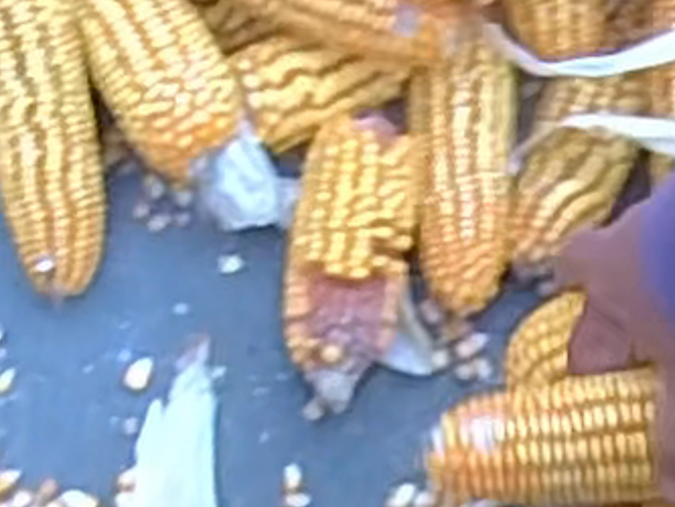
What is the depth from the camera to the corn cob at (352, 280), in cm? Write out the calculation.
Edge pixels: (367, 117), (331, 410)
Real span across the line of sight ≈ 12.7 cm
Span in the image = √((367 - 331)² + (410 - 117)²) = 295 px
Focal length ≈ 1400 px
Depth = focal length · real span / span in the image = 1400 · 12.7 / 295 = 60.3 cm
